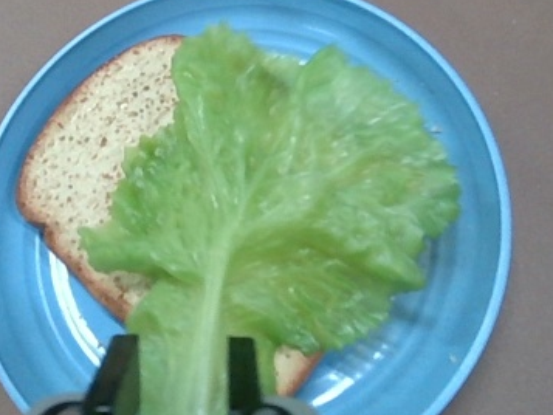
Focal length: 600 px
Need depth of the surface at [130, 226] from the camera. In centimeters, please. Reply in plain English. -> Looking through the camera, the surface at [130, 226] is about 20.6 centimetres away.
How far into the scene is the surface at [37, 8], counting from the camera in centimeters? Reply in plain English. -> The surface at [37, 8] has a depth from the camera of 28.2 centimetres.
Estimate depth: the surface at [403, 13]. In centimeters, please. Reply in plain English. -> Relative to the camera, the surface at [403, 13] sits at a depth of 26.6 centimetres.
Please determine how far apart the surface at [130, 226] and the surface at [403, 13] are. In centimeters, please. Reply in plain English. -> The real-world distance between the surface at [130, 226] and the surface at [403, 13] is approximately 15.4 centimetres.
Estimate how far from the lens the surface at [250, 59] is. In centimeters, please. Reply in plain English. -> The distance between the lens and the surface at [250, 59] is 21.4 centimetres.
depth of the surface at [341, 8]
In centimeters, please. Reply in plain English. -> In this image, the depth of the surface at [341, 8] is roughly 23.7 centimetres.
